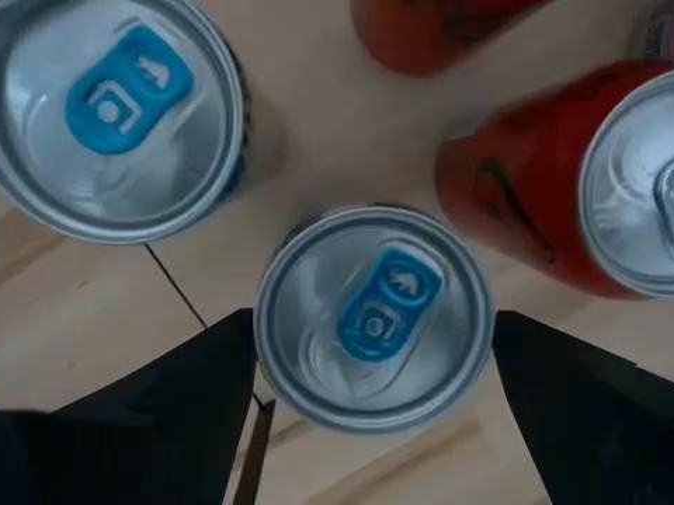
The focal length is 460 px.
<question>Of the two, the point at x=357, y=393 and the point at x=410, y=194, which one is farther back?</question>
<answer>the point at x=410, y=194</answer>
<question>what depth is the point at x=263, y=264 at</question>
<answer>~0.228 m</answer>
<question>how far away is the point at x=122, y=38 from the camera in this shot</question>
<answer>~0.084 m</answer>
<question>How far apart, point to point, are the point at x=239, y=375 and the point at x=410, y=194?</question>
<answer>~0.157 m</answer>
<question>What margin of depth does the point at x=471, y=205 have over the point at x=239, y=375?</question>
<answer>~0.081 m</answer>
<question>From the point at x=485, y=136, how far is the point at x=263, y=264?</question>
<answer>~0.122 m</answer>
<question>What's the spatial distance between the point at x=122, y=38 and the point at x=357, y=393?</question>
<answer>~0.086 m</answer>
<question>Give the depth of the point at x=485, y=136 relative to the camera.</question>
<answer>~0.157 m</answer>
